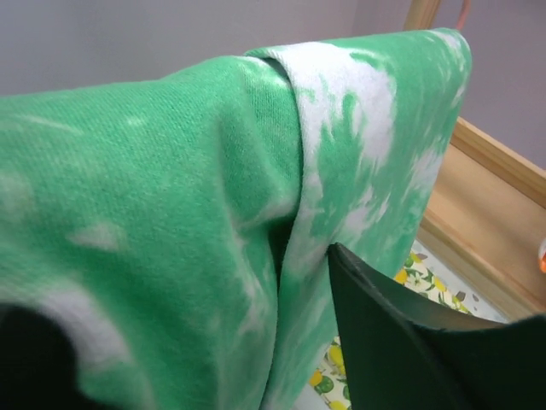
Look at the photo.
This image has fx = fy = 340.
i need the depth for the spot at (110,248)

~62 mm

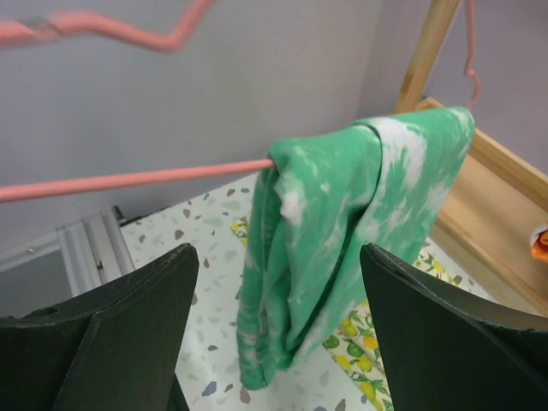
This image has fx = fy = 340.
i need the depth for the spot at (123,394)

~81 mm

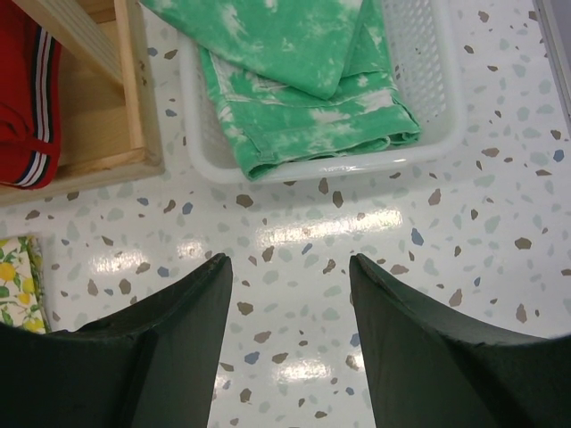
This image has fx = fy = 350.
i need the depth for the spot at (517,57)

~437 mm

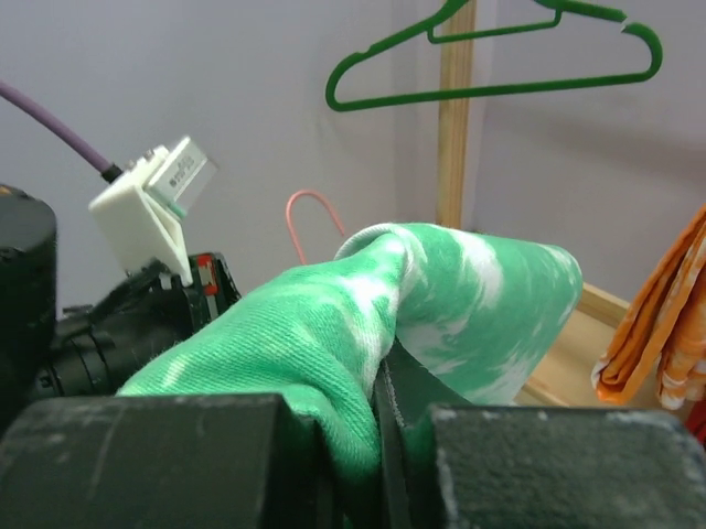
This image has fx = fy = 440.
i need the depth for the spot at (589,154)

~673 mm

